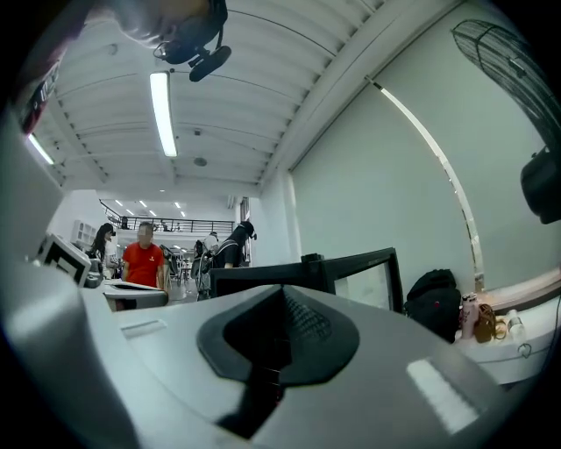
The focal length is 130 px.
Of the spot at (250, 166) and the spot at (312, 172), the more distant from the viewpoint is the spot at (250, 166).
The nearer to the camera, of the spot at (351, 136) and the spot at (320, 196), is the spot at (351, 136).
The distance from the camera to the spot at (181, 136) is 1.49 metres.
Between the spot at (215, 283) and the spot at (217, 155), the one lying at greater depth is the spot at (217, 155).
